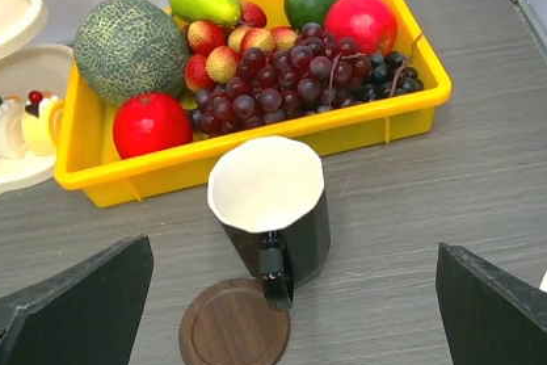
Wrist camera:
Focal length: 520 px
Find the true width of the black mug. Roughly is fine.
about 7 centimeters
